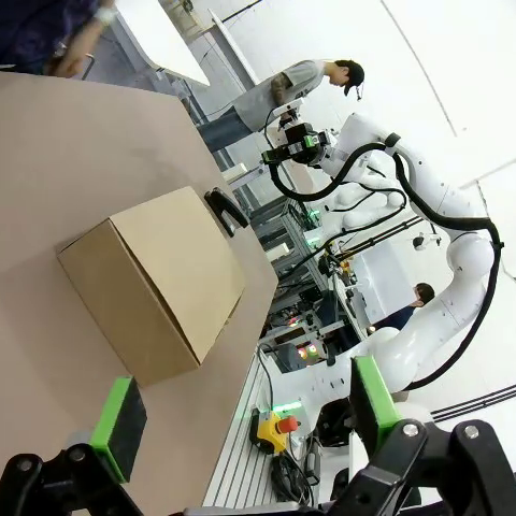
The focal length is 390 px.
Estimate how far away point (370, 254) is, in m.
2.789
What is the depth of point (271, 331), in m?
2.999
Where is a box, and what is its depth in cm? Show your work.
Pixel: (155, 273)
Edges: (119, 213), (206, 354)
Size in the image = sqrt((206 - 119)**2 + (354 - 213)**2) = 166 px
Physical size ~ 17.6 cm
Depth = focal length * physical size / size in the image = 390 * 17.6 / 166 = 41.3 cm
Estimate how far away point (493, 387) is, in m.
2.546
